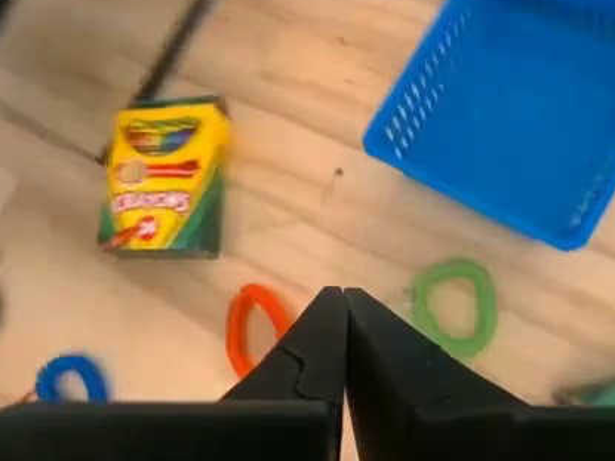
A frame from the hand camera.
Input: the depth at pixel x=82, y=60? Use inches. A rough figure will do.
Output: Approx. 15in
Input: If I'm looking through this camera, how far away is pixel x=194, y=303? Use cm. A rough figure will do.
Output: Approx. 31cm
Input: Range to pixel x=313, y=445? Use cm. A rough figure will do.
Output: Approx. 3cm
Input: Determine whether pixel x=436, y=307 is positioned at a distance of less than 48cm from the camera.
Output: Yes
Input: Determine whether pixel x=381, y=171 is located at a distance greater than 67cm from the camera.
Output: No
